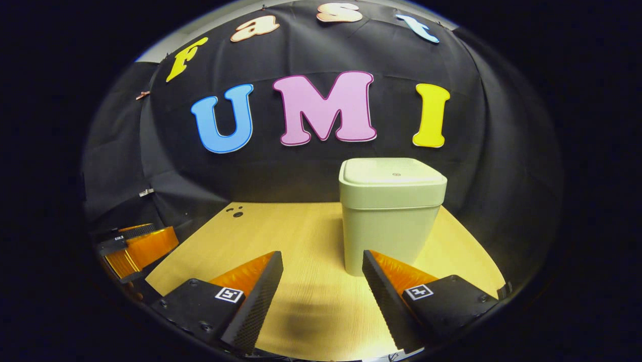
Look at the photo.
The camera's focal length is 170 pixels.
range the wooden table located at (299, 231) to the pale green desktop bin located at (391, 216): 40 centimetres
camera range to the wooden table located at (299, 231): 57 centimetres
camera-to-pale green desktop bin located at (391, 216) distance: 25 centimetres
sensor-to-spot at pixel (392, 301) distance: 6 centimetres
